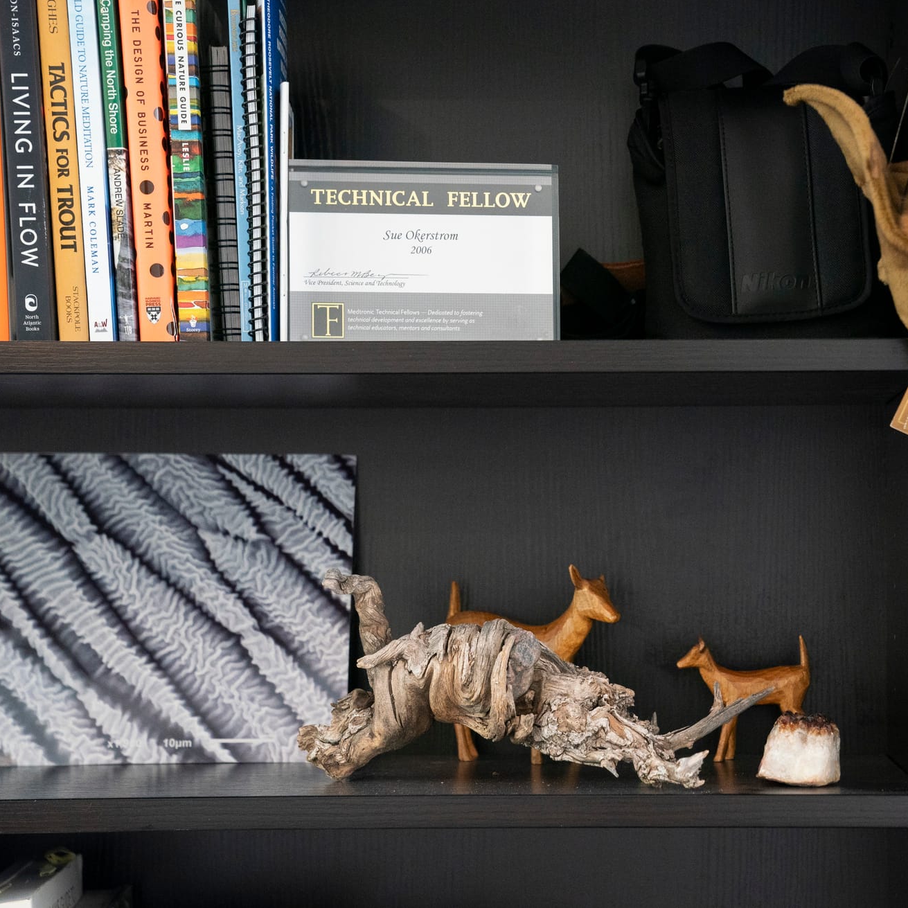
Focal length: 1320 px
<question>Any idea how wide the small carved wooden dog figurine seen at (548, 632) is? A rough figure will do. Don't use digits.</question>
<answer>eight centimetres</answer>
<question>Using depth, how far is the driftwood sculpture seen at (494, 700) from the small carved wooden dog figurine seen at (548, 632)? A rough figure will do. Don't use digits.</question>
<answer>ten centimetres</answer>
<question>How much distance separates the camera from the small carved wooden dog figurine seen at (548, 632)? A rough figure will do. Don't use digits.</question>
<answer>eighty-four centimetres</answer>
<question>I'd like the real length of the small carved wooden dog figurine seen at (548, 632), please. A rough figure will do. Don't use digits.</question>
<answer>thirteen centimetres</answer>
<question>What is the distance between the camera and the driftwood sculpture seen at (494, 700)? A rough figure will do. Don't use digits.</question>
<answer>seventy-four centimetres</answer>
